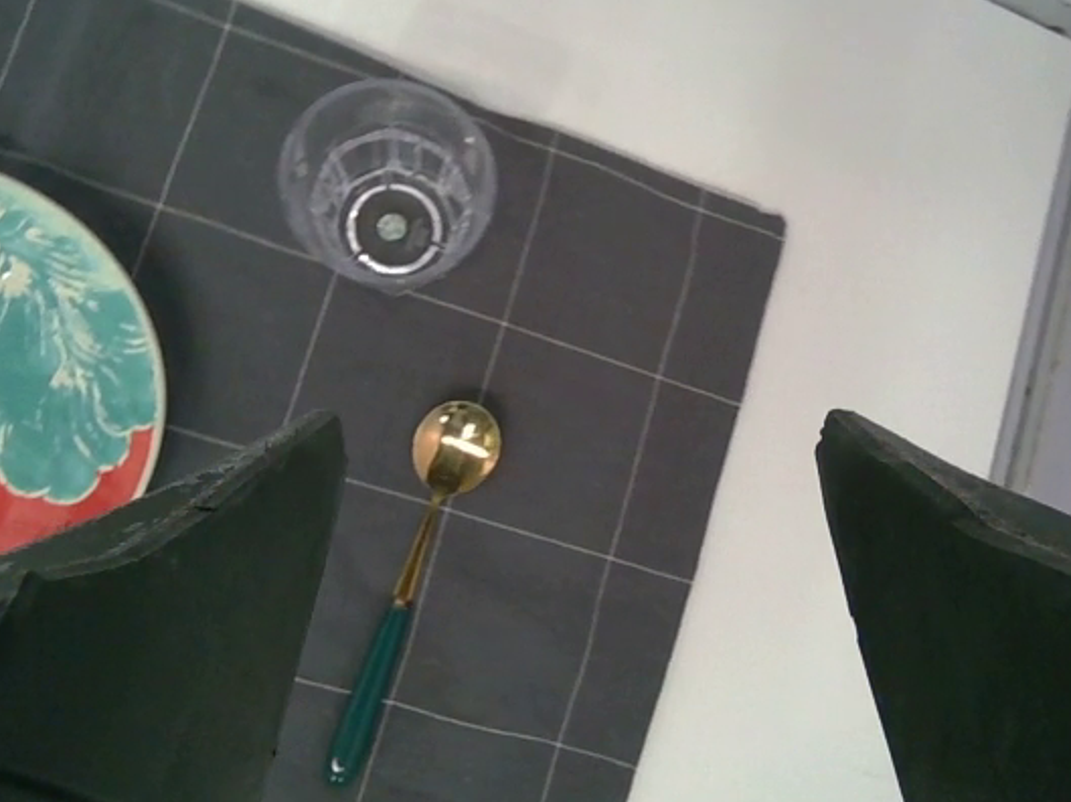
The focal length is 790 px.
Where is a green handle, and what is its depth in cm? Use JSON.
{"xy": [355, 732], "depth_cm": 36.6}
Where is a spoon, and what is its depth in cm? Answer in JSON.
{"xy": [458, 436], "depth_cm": 37.2}
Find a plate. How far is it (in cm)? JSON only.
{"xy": [49, 371], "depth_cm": 35.0}
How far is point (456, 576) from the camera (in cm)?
38.9
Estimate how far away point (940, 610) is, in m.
0.099
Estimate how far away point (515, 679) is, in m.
0.390
